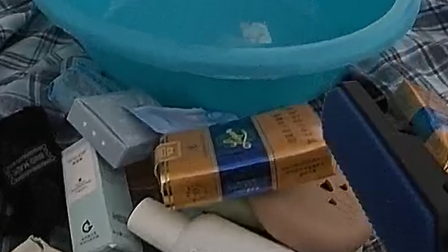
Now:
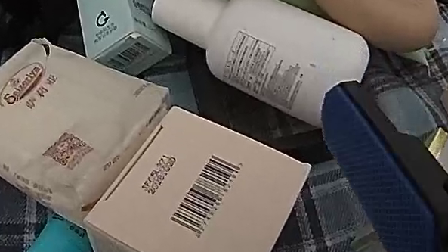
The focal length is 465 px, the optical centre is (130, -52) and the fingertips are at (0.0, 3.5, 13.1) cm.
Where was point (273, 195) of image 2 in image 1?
out of view
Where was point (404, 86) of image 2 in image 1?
out of view
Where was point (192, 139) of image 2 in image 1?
out of view
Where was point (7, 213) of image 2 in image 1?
out of view
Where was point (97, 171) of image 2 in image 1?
out of view
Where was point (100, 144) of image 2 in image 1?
out of view
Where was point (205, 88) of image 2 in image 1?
out of view
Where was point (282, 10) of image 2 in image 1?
[231, 232]
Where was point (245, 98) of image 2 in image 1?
out of view
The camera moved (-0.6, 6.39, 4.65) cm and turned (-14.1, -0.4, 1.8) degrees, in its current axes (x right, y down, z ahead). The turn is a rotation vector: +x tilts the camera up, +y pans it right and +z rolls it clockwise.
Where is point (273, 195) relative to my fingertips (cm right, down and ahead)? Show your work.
In image 1: out of view, so can't triangulate
Depth by eye: about 12.1 cm
Right of the camera: about 4.3 cm
Down from the camera: about 7.4 cm
From the fingertips = (right, down, depth) - fingertips = (4.3, 7.4, 12.1) - (0.0, 3.5, 13.1) = (4.3, 3.9, -1.0) cm
If I closed now, would that point be between the fingertips? no
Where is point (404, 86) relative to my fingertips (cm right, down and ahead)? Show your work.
In image 1: out of view, so can't triangulate
Depth by eye: about 19.1 cm
Right of the camera: about 13.4 cm
Down from the camera: about 6.7 cm
From the fingertips = (right, down, depth) - fingertips = (13.4, 6.7, 19.1) - (0.0, 3.5, 13.1) = (13.4, 3.2, 6.0) cm
If I closed now, would that point be between the fingertips? no
